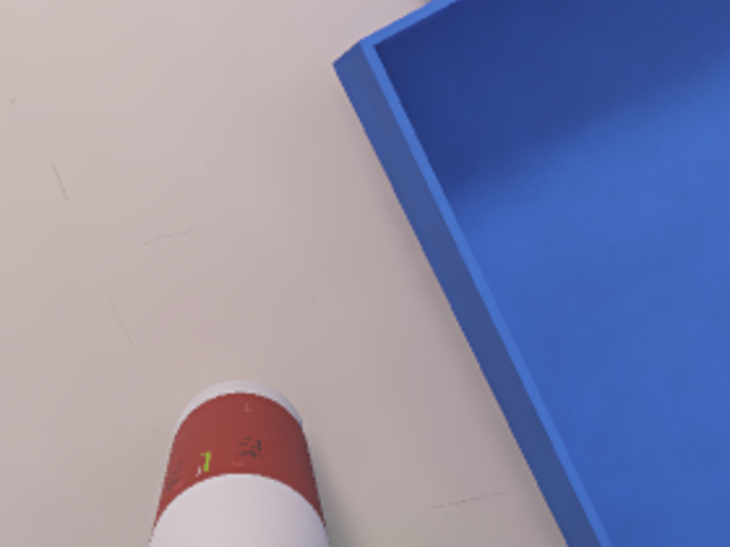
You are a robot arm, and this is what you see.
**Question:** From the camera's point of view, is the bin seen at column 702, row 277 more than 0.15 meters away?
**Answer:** Yes.

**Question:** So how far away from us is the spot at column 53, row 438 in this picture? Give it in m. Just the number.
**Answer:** 0.281

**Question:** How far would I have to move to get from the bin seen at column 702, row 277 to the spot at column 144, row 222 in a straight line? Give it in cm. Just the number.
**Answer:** 19.3

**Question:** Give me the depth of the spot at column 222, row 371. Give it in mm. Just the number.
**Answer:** 287

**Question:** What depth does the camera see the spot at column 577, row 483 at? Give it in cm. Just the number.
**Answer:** 24.2

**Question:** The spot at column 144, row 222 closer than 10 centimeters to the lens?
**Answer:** No.

